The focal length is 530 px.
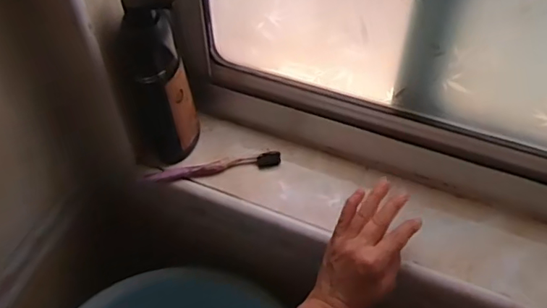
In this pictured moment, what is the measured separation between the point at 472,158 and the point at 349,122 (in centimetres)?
14.7

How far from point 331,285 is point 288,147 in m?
0.19

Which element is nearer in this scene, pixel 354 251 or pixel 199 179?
pixel 354 251

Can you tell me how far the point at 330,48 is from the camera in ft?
1.98

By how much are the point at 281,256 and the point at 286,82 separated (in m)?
0.21

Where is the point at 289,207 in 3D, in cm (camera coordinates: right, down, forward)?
(2.0, 6.5, 65.8)

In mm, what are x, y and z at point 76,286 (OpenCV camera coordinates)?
(-275, 185, 746)

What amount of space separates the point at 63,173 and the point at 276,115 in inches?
11.35

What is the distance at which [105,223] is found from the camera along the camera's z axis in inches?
30.52

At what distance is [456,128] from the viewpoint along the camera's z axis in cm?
60.5

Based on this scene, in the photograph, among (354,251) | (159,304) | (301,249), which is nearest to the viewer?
(354,251)

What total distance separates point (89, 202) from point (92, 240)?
57mm

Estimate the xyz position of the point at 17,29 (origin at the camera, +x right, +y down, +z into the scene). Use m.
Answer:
(-0.267, -0.130, 0.557)

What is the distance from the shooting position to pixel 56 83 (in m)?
0.64

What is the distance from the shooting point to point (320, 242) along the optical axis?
61.0cm

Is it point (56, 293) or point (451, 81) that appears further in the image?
point (56, 293)

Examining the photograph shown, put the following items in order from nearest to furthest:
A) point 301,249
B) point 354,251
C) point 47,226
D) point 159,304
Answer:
point 354,251
point 301,249
point 47,226
point 159,304

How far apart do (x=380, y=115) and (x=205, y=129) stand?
0.757 feet

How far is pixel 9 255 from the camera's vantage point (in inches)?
24.92

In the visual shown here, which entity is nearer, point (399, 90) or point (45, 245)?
point (399, 90)

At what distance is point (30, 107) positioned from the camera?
0.61 metres

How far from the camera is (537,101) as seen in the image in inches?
21.00

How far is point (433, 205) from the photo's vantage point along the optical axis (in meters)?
0.65
